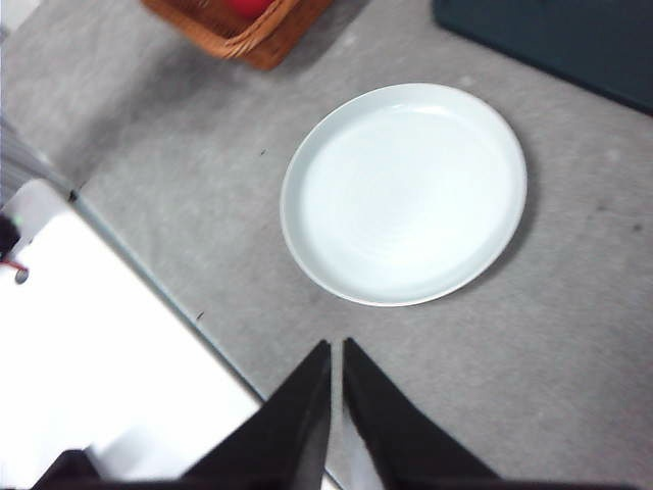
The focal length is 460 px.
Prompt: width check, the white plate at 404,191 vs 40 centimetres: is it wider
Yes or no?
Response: No.

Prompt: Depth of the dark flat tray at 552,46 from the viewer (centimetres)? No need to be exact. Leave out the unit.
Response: 36

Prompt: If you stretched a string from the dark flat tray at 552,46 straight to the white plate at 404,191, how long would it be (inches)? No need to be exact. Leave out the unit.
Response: 6

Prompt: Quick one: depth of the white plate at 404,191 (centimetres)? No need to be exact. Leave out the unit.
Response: 36

